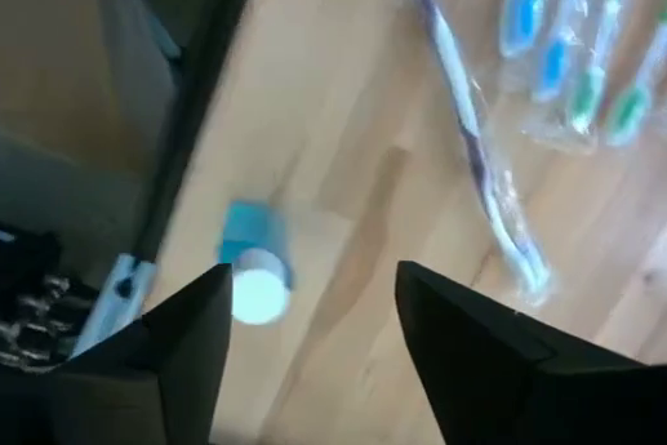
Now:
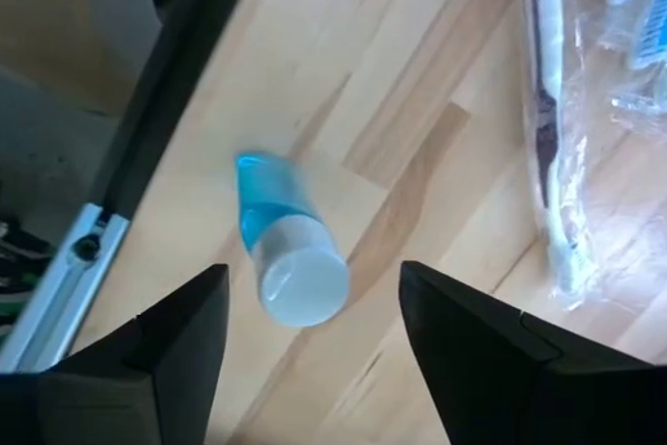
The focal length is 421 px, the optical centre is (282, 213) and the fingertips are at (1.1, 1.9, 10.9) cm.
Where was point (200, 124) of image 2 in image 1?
[201, 179]
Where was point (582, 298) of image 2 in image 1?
[546, 297]
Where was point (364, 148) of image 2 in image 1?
[330, 189]
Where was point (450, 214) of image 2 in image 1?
[411, 236]
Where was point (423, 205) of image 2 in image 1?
[387, 231]
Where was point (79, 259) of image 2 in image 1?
[117, 298]
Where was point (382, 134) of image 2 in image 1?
[343, 176]
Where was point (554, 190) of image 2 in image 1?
[492, 206]
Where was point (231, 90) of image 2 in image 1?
[221, 155]
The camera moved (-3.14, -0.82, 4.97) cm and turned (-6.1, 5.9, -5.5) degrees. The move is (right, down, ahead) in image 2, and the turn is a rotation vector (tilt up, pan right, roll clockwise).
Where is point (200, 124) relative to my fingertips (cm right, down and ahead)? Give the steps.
Same point in image 1: (201, 179)
Lens distortion: small
With the camera's turn undone = (201, 179) rotated by (6.1, -5.9, 5.5) degrees = (159, 122)
Shift in x = 159 − 200 = -41 px
Pixels from centre = 159 − 282 = -123 px
Depth = (focal length × move right − pixels from centre × move ahead) ÷ shift = (421 × (-3.14) − (-123) × 4.97) ÷ (-41) = (-1321.94 − (-611.31)) ÷ (-41) = -710.63 ÷ (-41) = 17.3 cm
Right of the camera = (x − centre x) × depth ÷ focal length = (200 − 282) × 17.3 ÷ 421 = -3.4 cm
Down from the camera = (y − centre y) × depth ÷ focal length = (124 − 213) × 17.3 ÷ 421 = -3.7 cm
From the fingertips = (right, down, depth) − fingertips = (-3.4, -3.7, 17.3) − (1.1, 1.9, 10.9) = (-4.5, -5.6, 6.4) cm
Between the fingers? no
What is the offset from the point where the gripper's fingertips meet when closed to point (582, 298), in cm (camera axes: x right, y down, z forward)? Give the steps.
Same point in image 1: (546, 297)
Lens distortion: small
With the camera's turn undone = (546, 297) rotated by (6.1, -5.9, 5.5) degrees = (479, 269)
Shift in x = 479 − 582 = -103 px
Pixels from centre = 479 − 282 = 197 px
Depth = (focal length × move right − pixels from centre × move ahead) ÷ shift = (421 × (-3.14) − 197 × 4.97) ÷ (-103) = (-1321.94 − 979.09) ÷ (-103) = -2301.03 ÷ (-103) = 22.3 cm
Right of the camera ≈ 16.1 cm
Down from the camera ≈ 4.6 cm
From the fingertips = (right, down, depth) − fingertips = (16.1, 4.6, 22.3) − (1.1, 1.9, 10.9) = (15.0, 2.7, 11.4) cm
Between the fingers? no
